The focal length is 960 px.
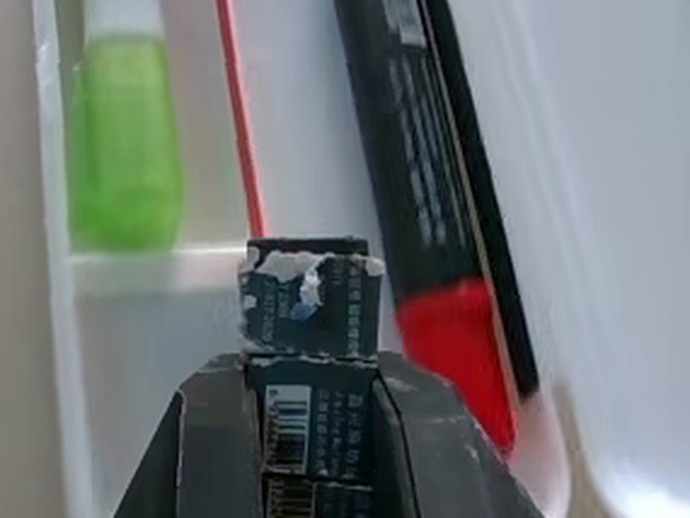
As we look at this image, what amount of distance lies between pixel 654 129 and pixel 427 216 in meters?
0.042

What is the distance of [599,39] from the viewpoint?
0.188m

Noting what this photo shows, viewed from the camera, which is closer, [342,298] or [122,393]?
[342,298]

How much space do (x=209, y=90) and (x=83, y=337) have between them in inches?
2.46

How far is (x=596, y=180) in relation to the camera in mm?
183

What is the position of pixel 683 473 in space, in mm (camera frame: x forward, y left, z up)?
(157, -54, -34)

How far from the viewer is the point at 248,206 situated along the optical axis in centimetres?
19.3

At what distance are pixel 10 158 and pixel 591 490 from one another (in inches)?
5.29

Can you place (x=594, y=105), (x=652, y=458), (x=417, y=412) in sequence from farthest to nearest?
(x=594, y=105)
(x=652, y=458)
(x=417, y=412)

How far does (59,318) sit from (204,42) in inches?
2.84

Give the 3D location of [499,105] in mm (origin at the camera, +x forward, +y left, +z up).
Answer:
(202, -31, 31)

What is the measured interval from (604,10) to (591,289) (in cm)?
5.3

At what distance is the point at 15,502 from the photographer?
16.1 cm

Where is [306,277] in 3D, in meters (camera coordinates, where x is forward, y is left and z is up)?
(0.113, 0.005, -0.002)

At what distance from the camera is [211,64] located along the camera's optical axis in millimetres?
209

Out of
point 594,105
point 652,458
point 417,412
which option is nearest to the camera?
point 417,412

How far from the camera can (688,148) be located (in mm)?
168

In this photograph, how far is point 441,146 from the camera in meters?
0.194

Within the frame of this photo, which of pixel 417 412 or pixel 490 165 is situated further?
pixel 490 165

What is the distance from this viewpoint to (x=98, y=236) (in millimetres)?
170

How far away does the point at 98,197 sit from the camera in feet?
0.555

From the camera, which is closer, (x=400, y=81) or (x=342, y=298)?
(x=342, y=298)

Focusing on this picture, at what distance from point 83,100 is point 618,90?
98 millimetres
